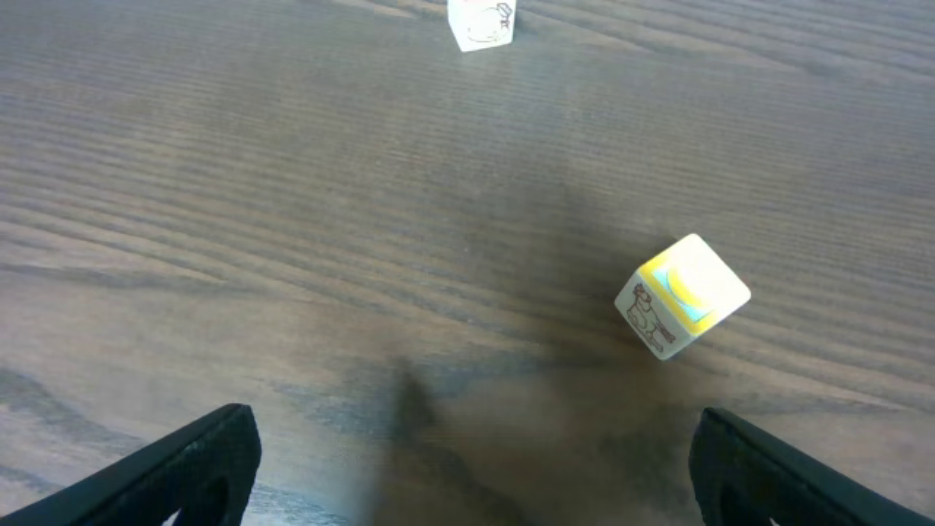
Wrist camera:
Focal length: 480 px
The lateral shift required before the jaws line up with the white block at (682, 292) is 0.074 m right.
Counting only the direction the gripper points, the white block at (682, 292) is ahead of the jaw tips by 0.071 m.
